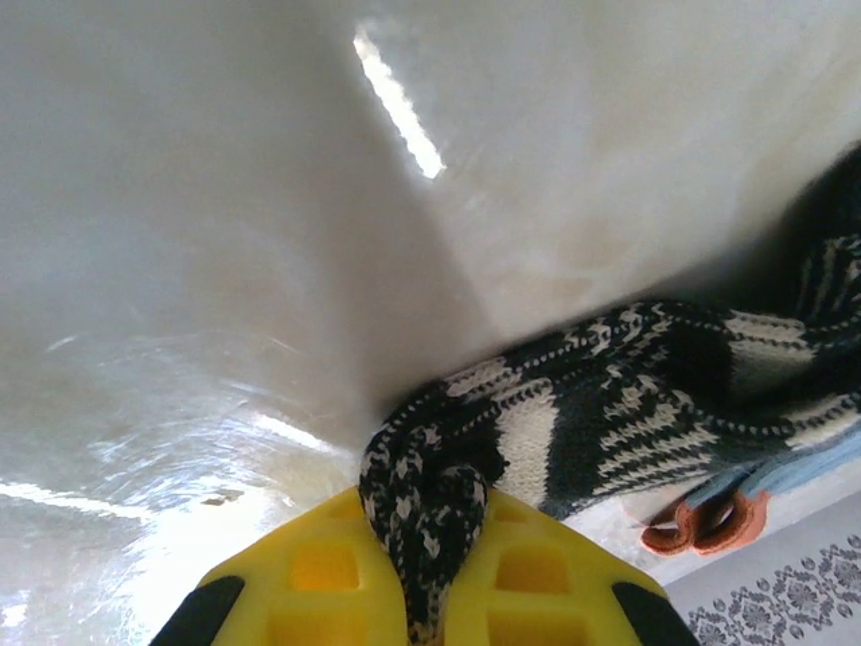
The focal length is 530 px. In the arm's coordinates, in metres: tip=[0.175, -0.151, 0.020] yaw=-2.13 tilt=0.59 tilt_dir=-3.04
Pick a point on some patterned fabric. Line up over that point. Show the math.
Patterned fabric: pixel (643, 396)
Spot straight below the gripper: (404, 466)
Offset right in the image ≈ 0.036 m
Offset up in the image ≈ 0.023 m
Image right, in the arm's axes = (cos(yaw), sin(yaw)) = (cos(-2.13), sin(-2.13)) = (-0.531, -0.848)
Image up, in the arm's axes = (-sin(yaw), cos(yaw)) = (0.848, -0.531)
Move = offset right × image right + offset up × image up = 0.036 × (-0.531, -0.848) + 0.023 × (0.848, -0.531) = (0.000, -0.043) m
Goal = tip + move = (0.175, -0.151) + (0.000, -0.043) = (0.175, -0.194) m
Distance to move = √(0.000² + (-0.043)²) = 0.043 m
Lined up already (within 0.02 m)? 0.043 ≥ 0.02, so no
